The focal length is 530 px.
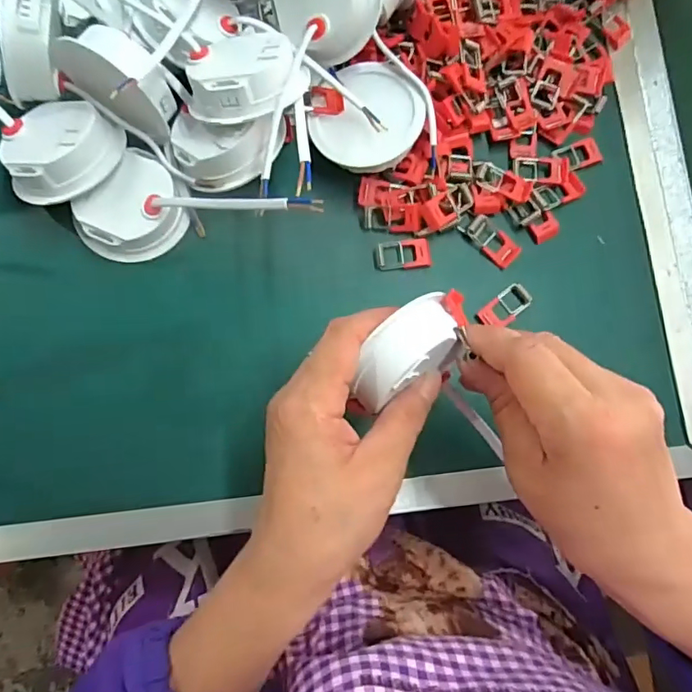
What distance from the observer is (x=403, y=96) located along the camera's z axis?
32.3cm

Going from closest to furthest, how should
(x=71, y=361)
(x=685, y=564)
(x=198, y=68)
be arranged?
(x=685, y=564) < (x=198, y=68) < (x=71, y=361)

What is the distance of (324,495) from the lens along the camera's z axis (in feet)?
0.724

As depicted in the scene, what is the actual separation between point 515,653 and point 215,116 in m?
0.322

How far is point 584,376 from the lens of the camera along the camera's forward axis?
210 millimetres

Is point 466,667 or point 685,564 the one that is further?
point 466,667

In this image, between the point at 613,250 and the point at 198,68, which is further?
the point at 613,250

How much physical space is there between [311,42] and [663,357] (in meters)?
0.297

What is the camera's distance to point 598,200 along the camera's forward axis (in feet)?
1.171

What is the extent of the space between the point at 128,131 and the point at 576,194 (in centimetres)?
29.3

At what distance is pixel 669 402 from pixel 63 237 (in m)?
0.404

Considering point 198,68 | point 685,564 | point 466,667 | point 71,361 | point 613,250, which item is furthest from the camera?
point 613,250

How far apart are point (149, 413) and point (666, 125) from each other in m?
0.407

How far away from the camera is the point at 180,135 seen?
31.8 centimetres

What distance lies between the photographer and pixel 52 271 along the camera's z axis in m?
0.332

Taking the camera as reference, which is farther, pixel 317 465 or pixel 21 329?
pixel 21 329

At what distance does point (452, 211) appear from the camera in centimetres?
34.1

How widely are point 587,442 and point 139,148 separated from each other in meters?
0.300

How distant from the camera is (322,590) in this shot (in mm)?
226

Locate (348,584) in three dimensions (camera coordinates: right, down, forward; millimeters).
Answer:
(2, 161, 364)

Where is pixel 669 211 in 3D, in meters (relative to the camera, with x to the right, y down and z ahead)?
(0.227, -0.095, 0.365)

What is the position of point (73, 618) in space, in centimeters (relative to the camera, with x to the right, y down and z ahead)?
(-21.8, 21.8, 43.2)

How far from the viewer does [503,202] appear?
34.6 cm
